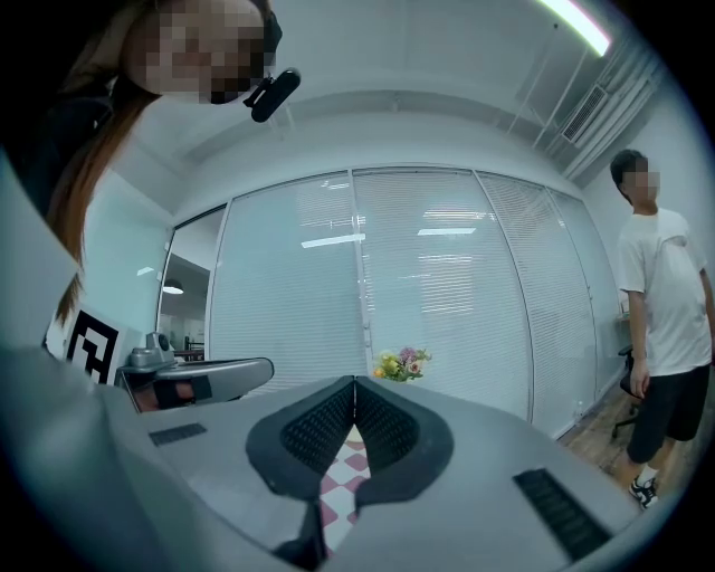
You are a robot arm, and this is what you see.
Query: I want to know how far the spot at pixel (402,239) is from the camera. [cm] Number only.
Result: 98.0
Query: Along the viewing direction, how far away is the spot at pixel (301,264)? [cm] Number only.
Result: 99.3
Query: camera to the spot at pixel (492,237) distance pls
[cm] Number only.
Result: 93.3
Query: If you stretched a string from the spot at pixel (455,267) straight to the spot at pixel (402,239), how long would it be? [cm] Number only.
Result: 35.8
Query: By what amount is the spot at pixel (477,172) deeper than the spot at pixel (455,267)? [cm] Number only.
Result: 14.2
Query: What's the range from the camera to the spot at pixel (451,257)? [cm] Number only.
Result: 93.0
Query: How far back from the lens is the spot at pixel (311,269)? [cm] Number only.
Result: 98.0
